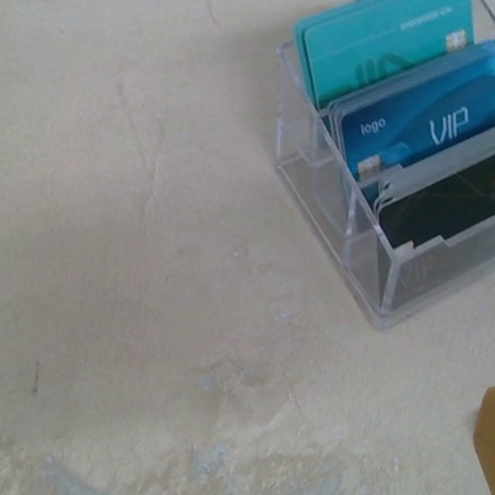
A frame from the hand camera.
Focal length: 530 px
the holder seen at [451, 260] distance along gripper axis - 125 mm
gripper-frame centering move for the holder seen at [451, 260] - 103 mm to the right, 40 mm down
